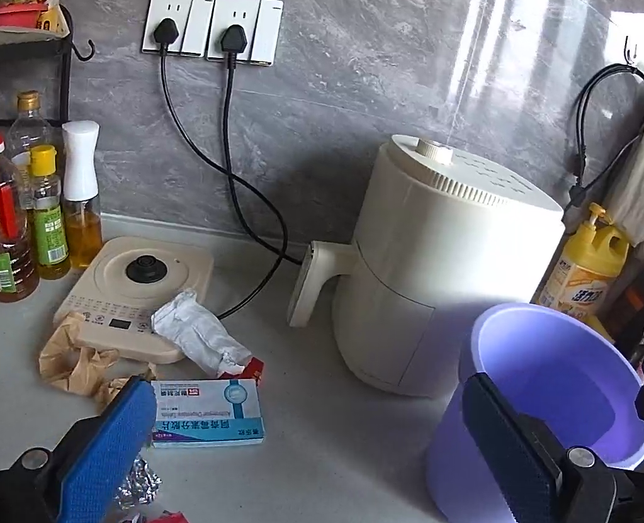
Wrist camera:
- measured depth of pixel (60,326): 335 millimetres
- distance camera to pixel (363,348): 414 millimetres
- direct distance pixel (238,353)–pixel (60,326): 200 millimetres
